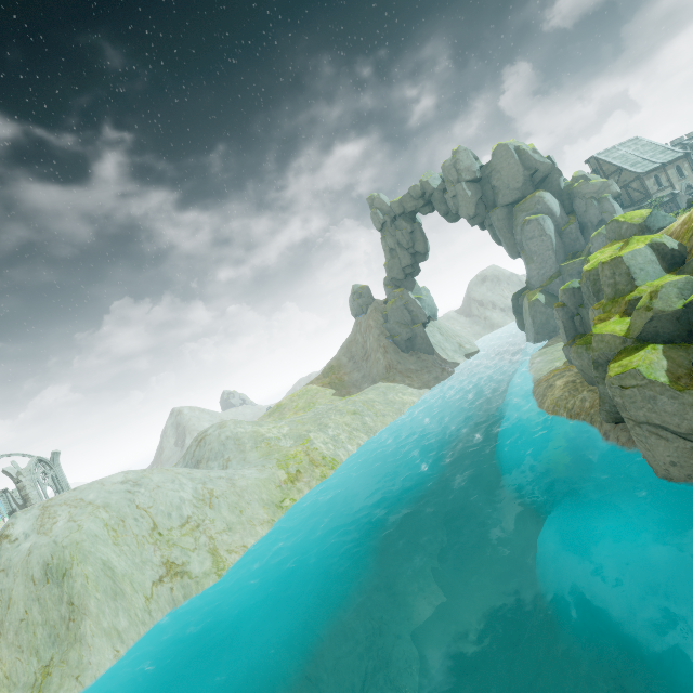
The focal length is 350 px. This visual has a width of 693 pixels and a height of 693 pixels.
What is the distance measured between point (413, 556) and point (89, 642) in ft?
60.8

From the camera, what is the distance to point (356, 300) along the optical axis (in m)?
60.0

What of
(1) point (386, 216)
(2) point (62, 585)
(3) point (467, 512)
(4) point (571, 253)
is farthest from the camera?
(1) point (386, 216)

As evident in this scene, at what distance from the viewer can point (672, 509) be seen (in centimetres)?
1222

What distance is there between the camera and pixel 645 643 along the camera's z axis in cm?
1109

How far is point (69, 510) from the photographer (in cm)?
2134

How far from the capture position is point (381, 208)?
5628cm

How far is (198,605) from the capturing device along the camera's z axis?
20.2 m

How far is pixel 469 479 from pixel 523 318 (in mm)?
28613

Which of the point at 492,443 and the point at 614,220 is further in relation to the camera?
the point at 492,443

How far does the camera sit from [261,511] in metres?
26.1

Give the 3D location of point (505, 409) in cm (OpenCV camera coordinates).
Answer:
(1589, 635, 3472)

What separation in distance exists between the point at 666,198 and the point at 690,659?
5255 centimetres

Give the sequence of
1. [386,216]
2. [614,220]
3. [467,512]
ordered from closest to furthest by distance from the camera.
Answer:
[614,220] < [467,512] < [386,216]

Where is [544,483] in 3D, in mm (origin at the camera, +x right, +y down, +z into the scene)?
(11647, 8073, 20422)

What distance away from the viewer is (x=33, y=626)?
17703mm

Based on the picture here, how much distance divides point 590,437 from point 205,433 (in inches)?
1337

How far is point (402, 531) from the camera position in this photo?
2612 cm

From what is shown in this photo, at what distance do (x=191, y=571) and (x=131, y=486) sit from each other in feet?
24.0

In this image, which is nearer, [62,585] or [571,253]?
[62,585]

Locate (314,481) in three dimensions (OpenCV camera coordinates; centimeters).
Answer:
(-273, 1154, 2966)

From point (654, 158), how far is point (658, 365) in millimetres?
54486

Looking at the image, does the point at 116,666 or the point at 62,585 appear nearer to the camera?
the point at 116,666
